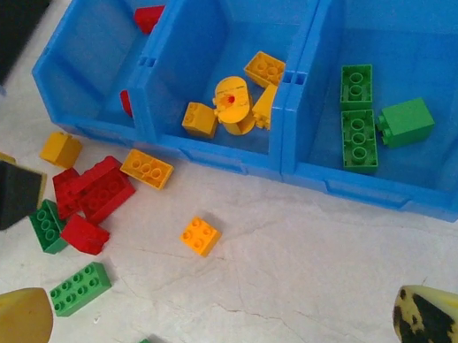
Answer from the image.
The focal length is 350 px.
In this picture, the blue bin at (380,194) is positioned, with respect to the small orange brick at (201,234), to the right.
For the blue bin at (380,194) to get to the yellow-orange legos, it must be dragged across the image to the left.
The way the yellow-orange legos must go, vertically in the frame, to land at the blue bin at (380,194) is down.
